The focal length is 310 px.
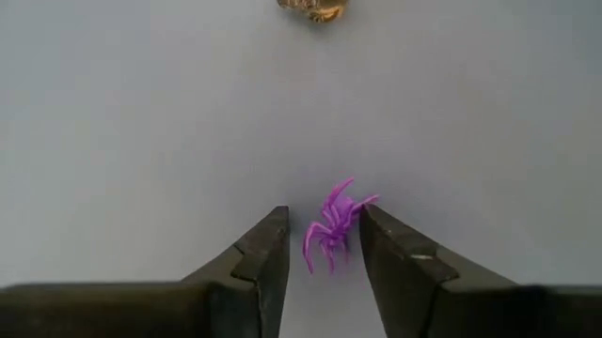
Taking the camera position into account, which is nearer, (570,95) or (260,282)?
(260,282)

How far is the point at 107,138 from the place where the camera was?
0.11m

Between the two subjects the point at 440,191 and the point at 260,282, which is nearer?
the point at 260,282

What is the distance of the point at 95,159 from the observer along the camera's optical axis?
10.8 centimetres

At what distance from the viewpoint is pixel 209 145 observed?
106 mm

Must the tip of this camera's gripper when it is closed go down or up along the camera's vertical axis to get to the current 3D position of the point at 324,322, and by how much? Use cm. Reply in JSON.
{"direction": "down", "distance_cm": 3.6}

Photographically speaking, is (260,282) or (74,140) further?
(74,140)

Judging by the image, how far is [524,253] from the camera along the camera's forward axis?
10.3 centimetres

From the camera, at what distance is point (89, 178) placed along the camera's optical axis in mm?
109

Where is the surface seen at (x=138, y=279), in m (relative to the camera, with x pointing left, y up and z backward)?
(0.058, -0.040, -0.110)

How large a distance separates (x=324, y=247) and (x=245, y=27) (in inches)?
3.15

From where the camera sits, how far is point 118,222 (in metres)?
0.11

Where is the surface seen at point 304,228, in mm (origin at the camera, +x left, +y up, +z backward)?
(-2, -21, -106)

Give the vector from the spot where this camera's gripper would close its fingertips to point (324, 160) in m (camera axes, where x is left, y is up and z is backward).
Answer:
(0.002, 0.021, 0.005)

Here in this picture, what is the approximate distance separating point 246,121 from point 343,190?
4.1 centimetres

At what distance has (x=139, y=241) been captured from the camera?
4.29 inches

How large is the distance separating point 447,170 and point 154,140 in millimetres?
101

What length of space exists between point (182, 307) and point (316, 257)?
7.6cm

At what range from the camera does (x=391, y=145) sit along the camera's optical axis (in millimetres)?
103

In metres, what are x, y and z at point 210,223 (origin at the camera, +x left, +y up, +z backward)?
(0.031, -0.020, -0.107)

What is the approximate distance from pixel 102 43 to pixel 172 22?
0.03 m

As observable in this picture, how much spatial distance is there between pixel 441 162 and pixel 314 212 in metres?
0.05

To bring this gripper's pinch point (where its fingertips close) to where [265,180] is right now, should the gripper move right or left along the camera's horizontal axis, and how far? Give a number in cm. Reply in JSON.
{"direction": "left", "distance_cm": 2.2}

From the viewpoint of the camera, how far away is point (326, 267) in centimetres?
10.6

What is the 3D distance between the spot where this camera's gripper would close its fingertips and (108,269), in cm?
8.2
